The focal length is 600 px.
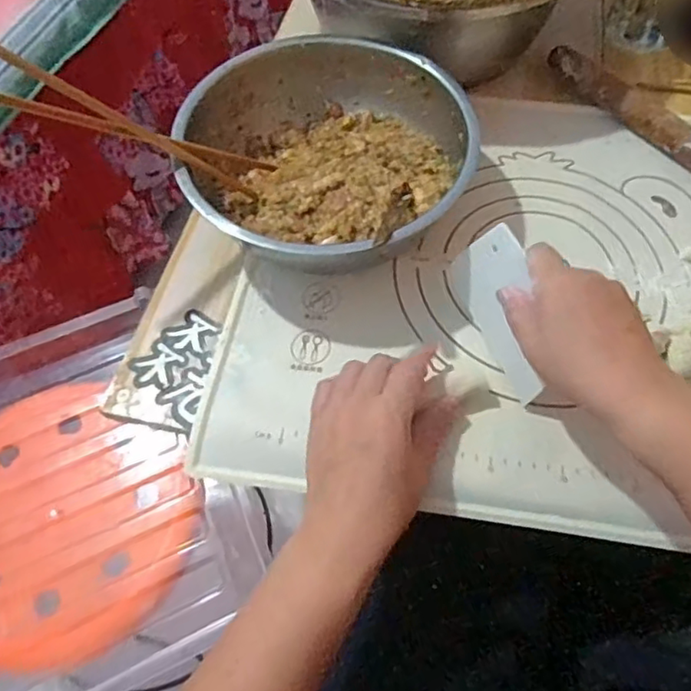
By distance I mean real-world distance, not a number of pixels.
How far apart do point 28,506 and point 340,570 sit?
1.464 ft

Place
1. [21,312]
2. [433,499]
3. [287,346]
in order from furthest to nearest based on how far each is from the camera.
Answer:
1. [21,312]
2. [287,346]
3. [433,499]

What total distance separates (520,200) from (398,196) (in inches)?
4.50

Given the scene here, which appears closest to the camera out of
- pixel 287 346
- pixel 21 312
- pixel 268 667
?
pixel 268 667

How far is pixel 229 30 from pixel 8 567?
101.2cm

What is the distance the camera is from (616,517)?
39.2cm

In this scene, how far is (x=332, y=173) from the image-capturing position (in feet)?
1.60

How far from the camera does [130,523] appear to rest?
25.23 inches

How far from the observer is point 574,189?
519 millimetres

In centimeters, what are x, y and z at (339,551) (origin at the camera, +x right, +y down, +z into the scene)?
(-0.2, 11.1, 34.1)

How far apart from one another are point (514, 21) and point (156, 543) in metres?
0.62

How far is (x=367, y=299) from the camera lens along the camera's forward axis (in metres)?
0.47

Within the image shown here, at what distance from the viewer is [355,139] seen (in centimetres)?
53.1

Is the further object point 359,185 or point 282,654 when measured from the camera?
point 359,185

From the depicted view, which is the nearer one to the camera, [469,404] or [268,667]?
[268,667]

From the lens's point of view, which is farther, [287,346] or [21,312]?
[21,312]

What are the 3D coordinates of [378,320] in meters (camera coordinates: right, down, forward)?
(0.027, -0.020, 0.467)

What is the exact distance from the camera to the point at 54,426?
0.69 m

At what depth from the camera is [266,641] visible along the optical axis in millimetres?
323

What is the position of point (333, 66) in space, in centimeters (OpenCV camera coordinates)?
(-1.0, -24.9, 52.0)

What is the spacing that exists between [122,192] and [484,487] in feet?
2.58

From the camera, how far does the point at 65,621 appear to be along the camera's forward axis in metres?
0.60

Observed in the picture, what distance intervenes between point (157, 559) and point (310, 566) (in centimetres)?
34.1
